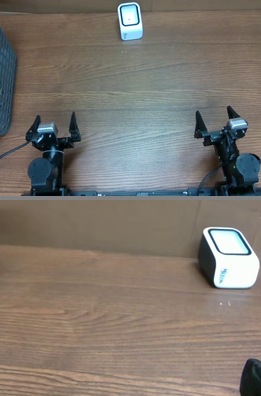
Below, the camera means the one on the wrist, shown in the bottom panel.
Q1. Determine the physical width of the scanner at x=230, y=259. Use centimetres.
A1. Around 11.9 cm.

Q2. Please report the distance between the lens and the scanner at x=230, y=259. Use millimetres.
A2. Around 470 mm.

